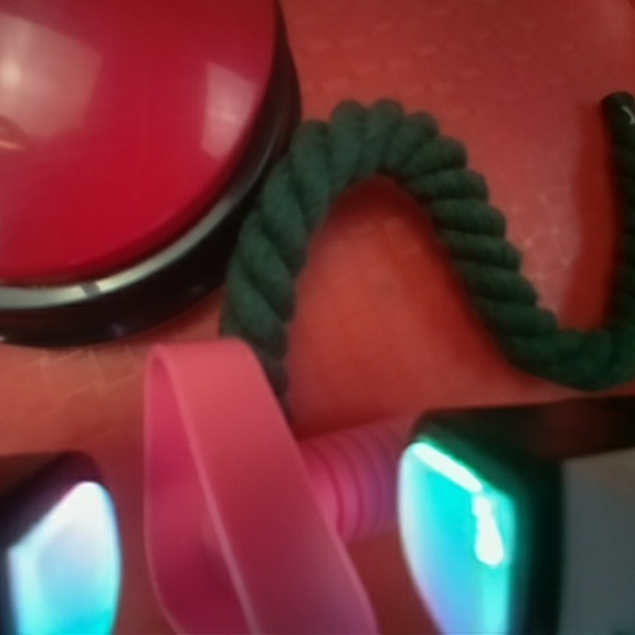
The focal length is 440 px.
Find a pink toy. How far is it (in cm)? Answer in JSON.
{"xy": [254, 512], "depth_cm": 4.8}
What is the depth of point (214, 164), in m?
0.059
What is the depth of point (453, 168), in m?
0.081
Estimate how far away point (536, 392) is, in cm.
9.5
